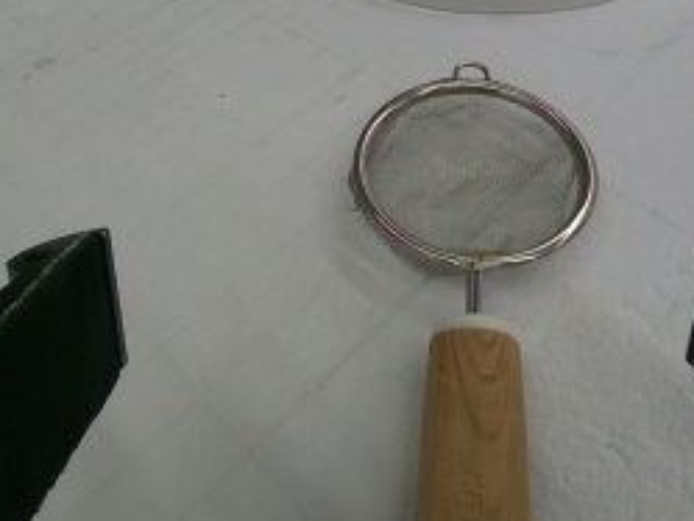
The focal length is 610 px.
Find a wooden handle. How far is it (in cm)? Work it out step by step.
Location: (472, 469)
Opposite edges: (422, 444), (525, 444)
Span in the image = 525 − 422 = 103 px
Actual span ≈ 2.2 cm
Distance = focal length × actual span / span in the image = 610 × 2.2 / 103 = 13.0 cm
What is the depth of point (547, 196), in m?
0.182
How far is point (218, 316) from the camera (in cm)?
16.8
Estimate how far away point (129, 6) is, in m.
0.270
